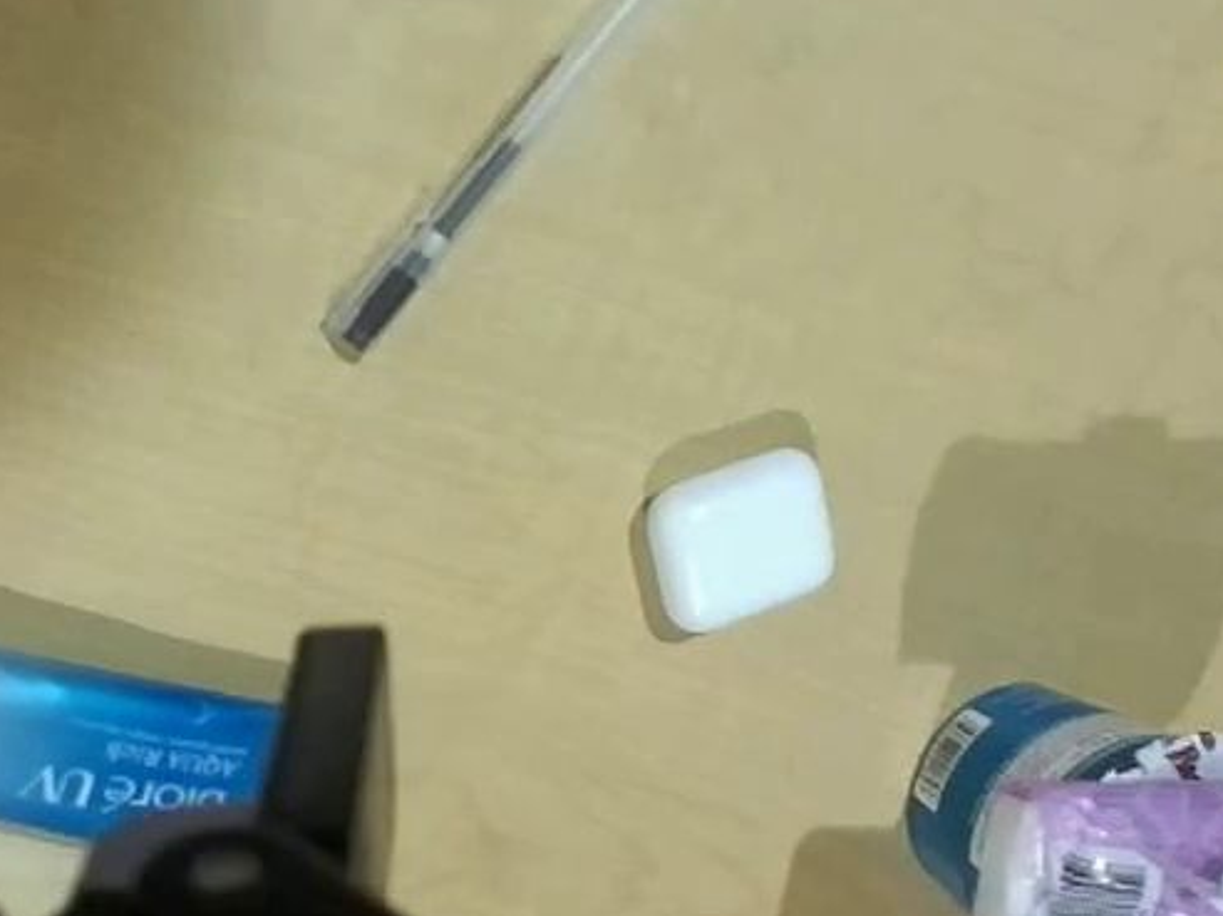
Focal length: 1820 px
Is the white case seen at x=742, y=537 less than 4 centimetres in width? No
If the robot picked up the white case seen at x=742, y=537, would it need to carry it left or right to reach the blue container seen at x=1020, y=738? Right
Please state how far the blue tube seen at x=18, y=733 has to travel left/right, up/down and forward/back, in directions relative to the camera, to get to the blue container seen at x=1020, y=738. Right by 26.7 centimetres / down by 1.3 centimetres / forward by 10.3 centimetres
